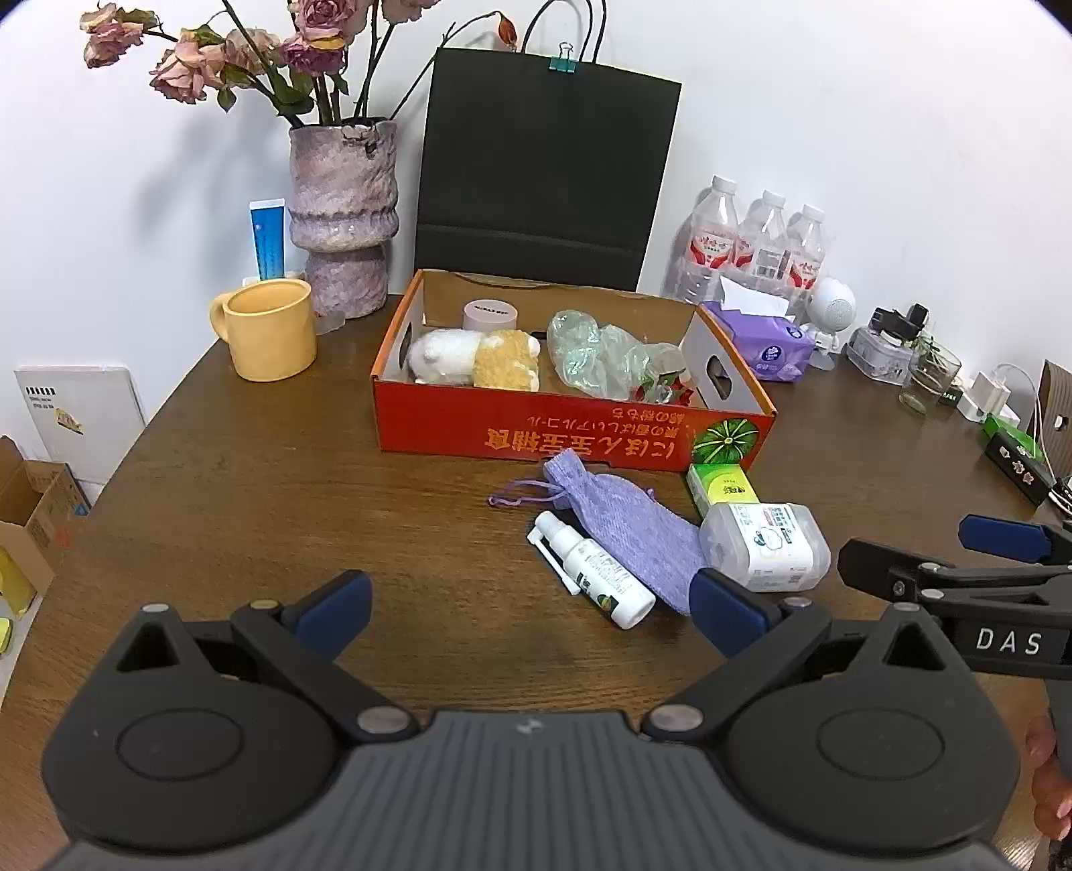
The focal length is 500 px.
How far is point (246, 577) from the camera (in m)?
0.281
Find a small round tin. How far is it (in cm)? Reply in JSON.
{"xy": [491, 313], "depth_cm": 48.9}
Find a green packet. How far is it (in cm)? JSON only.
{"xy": [721, 486], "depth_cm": 38.2}
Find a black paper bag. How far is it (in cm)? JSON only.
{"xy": [543, 175], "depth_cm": 45.6}
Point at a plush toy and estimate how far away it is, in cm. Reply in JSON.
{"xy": [476, 359], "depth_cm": 42.8}
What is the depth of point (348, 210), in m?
0.462
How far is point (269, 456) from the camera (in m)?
0.369
